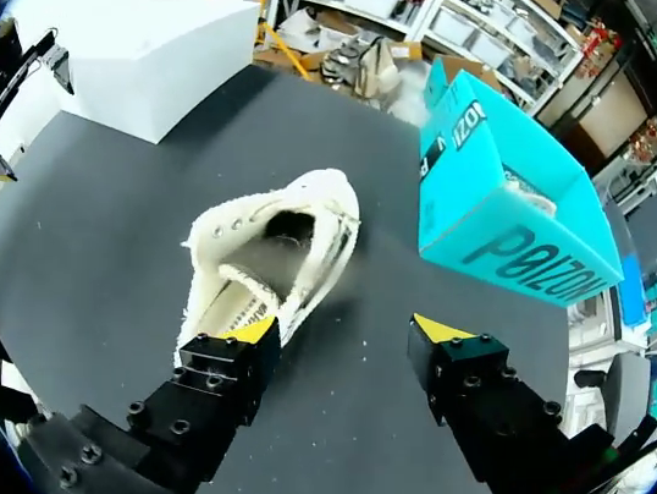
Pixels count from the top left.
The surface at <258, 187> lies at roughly 30.5 cm from the camera.
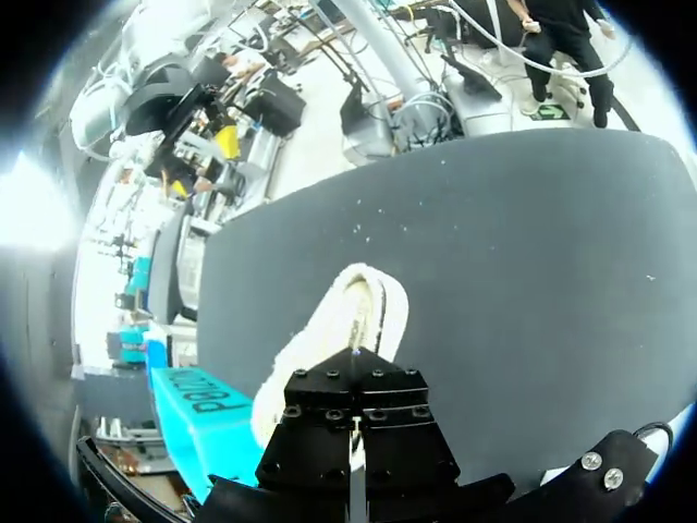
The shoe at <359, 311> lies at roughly 23.3 cm from the camera.
